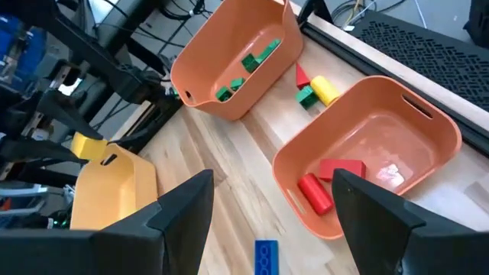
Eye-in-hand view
Work out how long the yellow block located at x=87, y=147 is. -> approximately 4.4 cm
What does the yellow block located at x=87, y=147 measure across? -> approximately 2.8 cm
Which one is closer up, the blue block located at x=265, y=247 or the yellow block located at x=87, y=147? -> the yellow block
